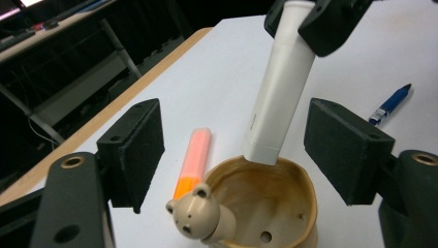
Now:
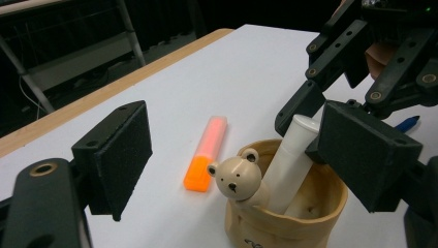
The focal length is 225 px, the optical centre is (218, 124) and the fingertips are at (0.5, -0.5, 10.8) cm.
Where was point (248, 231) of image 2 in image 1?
out of view
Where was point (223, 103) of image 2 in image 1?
[206, 112]
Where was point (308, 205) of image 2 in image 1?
[297, 211]
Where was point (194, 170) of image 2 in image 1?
[179, 193]
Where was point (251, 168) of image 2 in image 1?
[204, 205]
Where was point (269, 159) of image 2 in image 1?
[242, 175]
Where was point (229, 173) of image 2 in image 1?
[183, 213]
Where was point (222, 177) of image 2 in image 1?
[177, 218]
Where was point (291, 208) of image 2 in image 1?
[278, 219]
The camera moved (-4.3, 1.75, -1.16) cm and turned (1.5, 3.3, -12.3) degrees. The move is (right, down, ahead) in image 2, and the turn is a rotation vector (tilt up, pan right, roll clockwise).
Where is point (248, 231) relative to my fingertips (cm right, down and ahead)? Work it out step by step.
Match in image 1: out of view, so can't triangulate
Depth ≈ 15.4 cm
Right of the camera = (x - centre x) × depth / focal length = (248 - 218) × 15.4 / 225 = 2.1 cm
Down from the camera = (y - centre y) × depth / focal length = (231 - 124) × 15.4 / 225 = 7.3 cm
From the fingertips = (right, down, depth) - fingertips = (2.1, 7.3, 15.4) - (0.5, -0.5, 10.8) = (1.6, 7.8, 4.6) cm
Between the fingers? no
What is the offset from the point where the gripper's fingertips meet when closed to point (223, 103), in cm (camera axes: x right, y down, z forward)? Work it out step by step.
Match in image 1: (206, 112)
Lens distortion: small
Corrected for the turn = (206, 112) rotated by (-1.5, -3.3, 12.3) degrees = (195, 114)
Parallax in x = 195 - 223 = -28 px
Pixels from centre = 195 - 218 = -23 px
Depth = (focal length × move right - pixels from centre × move ahead) / parallax = (225 × (-4.3) - (-23) × (-1.16)) / (-28) = (-967.5 - 26.68) / (-28) = -994.18 / (-28) = 35.5 cm
Right of the camera = (x - centre x) × depth / focal length = (223 - 218) × 35.5 / 225 = 0.8 cm
Down from the camera = (y - centre y) × depth / focal length = (103 - 124) × 35.5 / 225 = -3.3 cm
From the fingertips = (right, down, depth) - fingertips = (0.8, -3.3, 35.5) - (0.5, -0.5, 10.8) = (0.3, -2.8, 24.7) cm
Between the fingers? no
